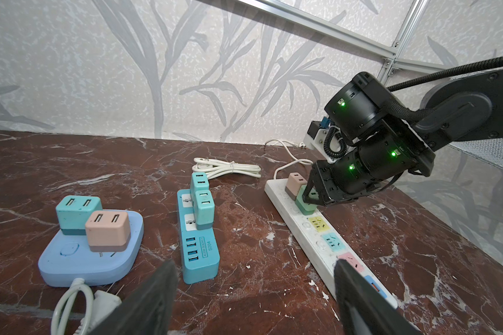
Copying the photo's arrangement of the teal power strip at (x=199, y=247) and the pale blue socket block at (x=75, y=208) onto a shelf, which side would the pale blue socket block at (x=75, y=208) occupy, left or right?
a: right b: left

b

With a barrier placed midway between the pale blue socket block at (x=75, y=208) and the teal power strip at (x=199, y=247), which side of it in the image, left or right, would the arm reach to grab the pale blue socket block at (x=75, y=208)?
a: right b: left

b

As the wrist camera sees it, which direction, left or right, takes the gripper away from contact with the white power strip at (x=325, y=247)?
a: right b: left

b

